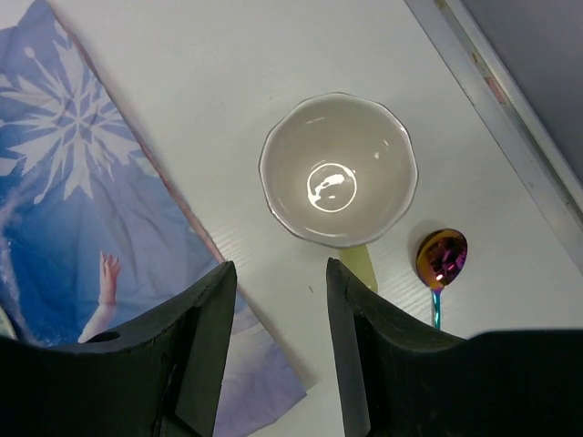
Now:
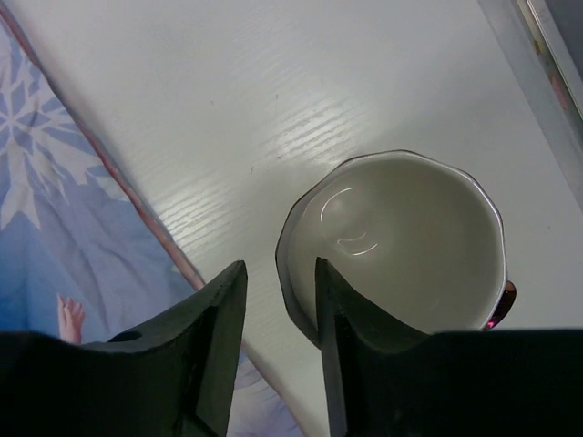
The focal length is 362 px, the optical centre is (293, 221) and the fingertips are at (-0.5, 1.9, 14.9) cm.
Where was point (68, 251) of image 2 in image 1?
[112, 216]
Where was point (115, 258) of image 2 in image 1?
[146, 222]
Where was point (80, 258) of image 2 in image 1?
[120, 222]
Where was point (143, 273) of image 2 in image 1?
[167, 234]
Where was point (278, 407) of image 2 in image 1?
[273, 349]
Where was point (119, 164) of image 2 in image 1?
[153, 150]
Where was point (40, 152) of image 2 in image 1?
[96, 142]
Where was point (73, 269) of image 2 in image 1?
[114, 230]
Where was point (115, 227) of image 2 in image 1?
[147, 197]
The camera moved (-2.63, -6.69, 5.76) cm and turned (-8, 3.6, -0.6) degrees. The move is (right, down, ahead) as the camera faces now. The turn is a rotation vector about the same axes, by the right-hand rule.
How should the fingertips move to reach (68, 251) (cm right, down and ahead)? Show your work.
Match in image 1: (112, 216)
Lens distortion: small
Without the rotation = (112, 216) rotated by (8, -3.6, 0.6) degrees = (80, 162)
Shift in y = 162 - 251 = -89 px
Pixels from centre = 162 - 221 = -59 px
Depth = (focal length * move down - pixels from centre * move ahead) / shift = (362 * (-6.69) - (-59) * 5.76) / (-89) = (-2421.78 - (-339.84)) / (-89) = -2081.94 / (-89) = 23.4 cm
Right of the camera: about -14.7 cm
Down from the camera: about 2.0 cm
Offset = (right, down, depth) - fingertips = (-14.7, 2.0, 23.4) - (-0.5, 1.9, 14.9) = (-14.2, 0.1, 8.5) cm
Would the fingertips close on that exact spot? no
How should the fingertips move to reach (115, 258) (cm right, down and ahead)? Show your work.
Match in image 1: (146, 222)
Lens distortion: small
Without the rotation = (146, 222) rotated by (8, -3.6, 0.6) degrees = (117, 169)
Shift in y = 169 - 258 = -89 px
Pixels from centre = 169 - 221 = -52 px
Depth = (focal length * move down - pixels from centre * move ahead) / shift = (362 * (-6.69) - (-52) * 5.76) / (-89) = (-2421.78 - (-299.52)) / (-89) = -2122.26 / (-89) = 23.8 cm
Right of the camera = (x - centre x) * depth / focal length = (115 - 293) * 23.8 / 362 = -11.7 cm
Down from the camera = (y - centre y) * depth / focal length = (258 - 221) * 23.8 / 362 = 2.4 cm
Offset = (right, down, depth) - fingertips = (-11.7, 2.4, 23.8) - (-0.5, 1.9, 14.9) = (-11.2, 0.5, 8.9) cm
Would the fingertips close on that exact spot? no
